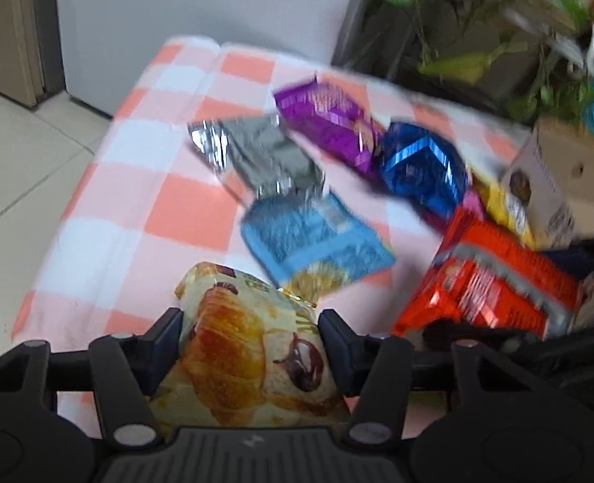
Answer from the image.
Camera-to-spot at (484,0) range in mm?
Answer:
341 millimetres
Estimate depth: the spot at (417,160). I need it in mm.
Answer:
277 millimetres
Less than 500 millimetres between the lens and the spot at (390,149)? (yes/no)
Answer:
yes
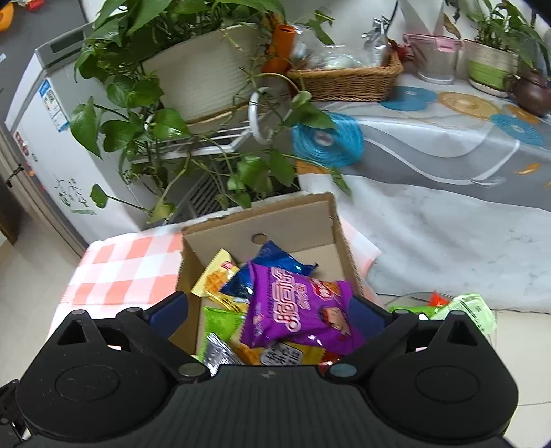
Camera-to-spot at (340,47) range in mm?
Answer:
322 millimetres
Estimate depth: the spot at (354,29). I need it in mm.
Answer:
429 millimetres
Less than 130 millimetres between the lens and the spot at (109,70)? (yes/no)
Answer:
no
